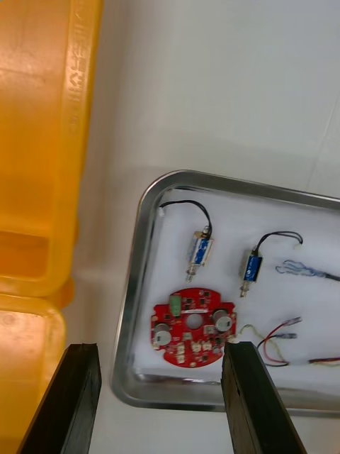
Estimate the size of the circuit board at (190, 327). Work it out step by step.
Physical size: about 9.1 cm
Endpoints: (151, 327), (235, 327)
Apparent size = 235 - 151 = 84 px
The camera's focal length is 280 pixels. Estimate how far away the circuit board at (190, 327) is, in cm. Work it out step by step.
Depth = focal length * physical size / apparent size = 280 * 9.1 / 84 = 30.3 cm
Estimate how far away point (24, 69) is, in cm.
21.6
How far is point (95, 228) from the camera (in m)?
0.261
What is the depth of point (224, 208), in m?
0.265
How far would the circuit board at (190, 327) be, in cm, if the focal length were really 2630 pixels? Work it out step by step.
Depth = focal length * physical size / apparent size = 2630 * 9.1 / 84 = 284.9 cm
